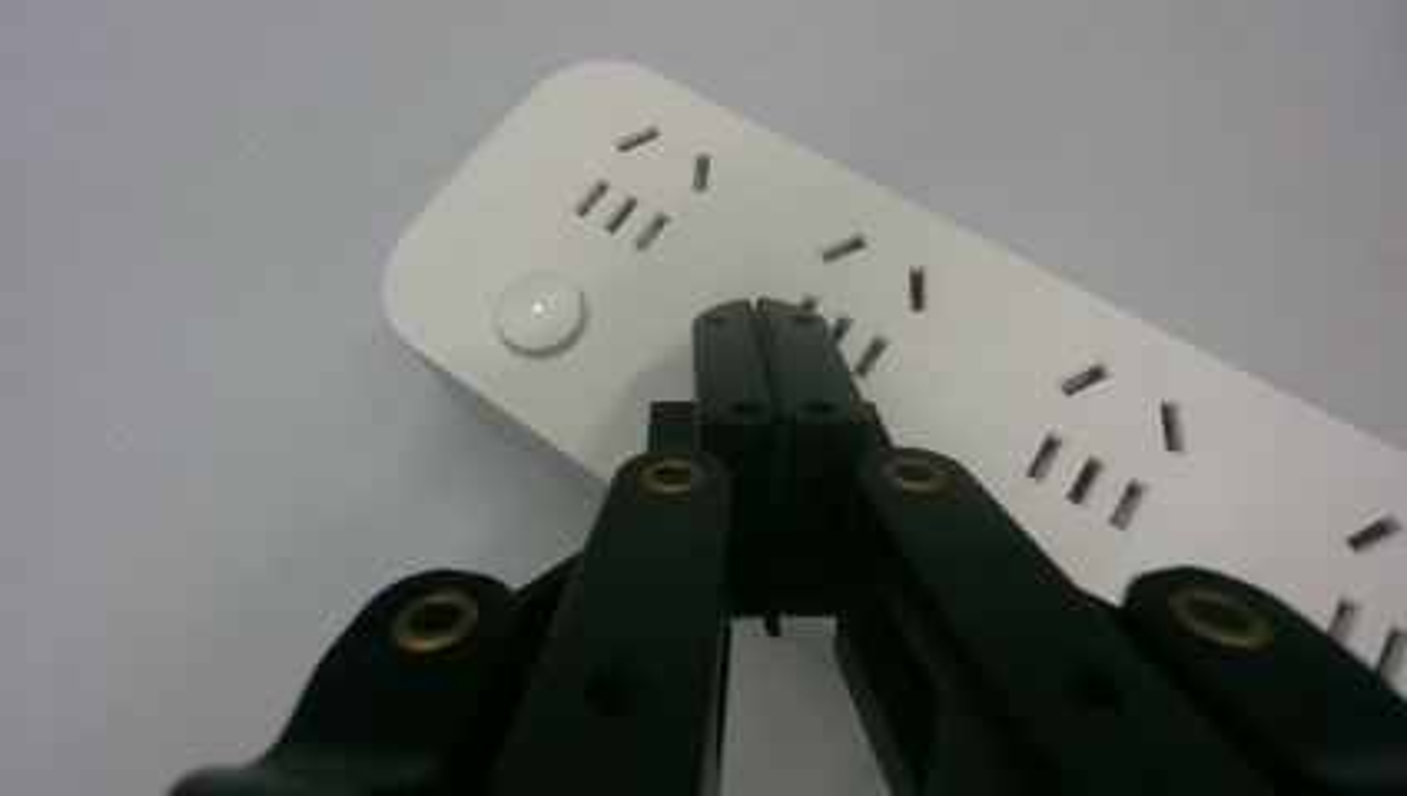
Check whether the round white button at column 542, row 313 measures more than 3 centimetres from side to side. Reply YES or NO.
NO
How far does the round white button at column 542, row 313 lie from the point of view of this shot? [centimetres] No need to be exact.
12 centimetres
